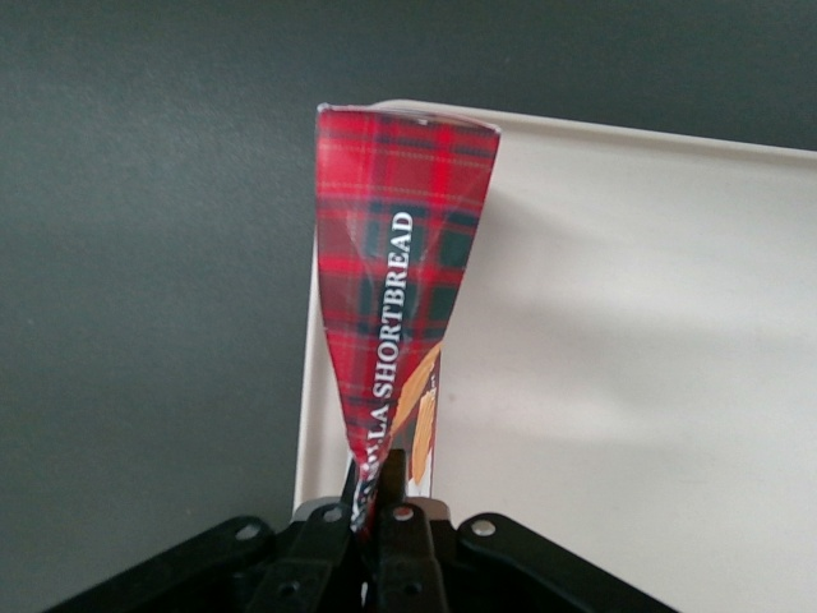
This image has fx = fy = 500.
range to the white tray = 236mm
